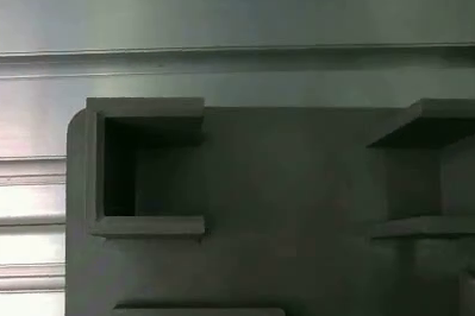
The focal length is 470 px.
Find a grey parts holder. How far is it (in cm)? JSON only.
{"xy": [461, 156], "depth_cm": 15.6}
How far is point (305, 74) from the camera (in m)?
0.18
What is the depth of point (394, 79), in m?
0.18
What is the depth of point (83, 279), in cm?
16.7
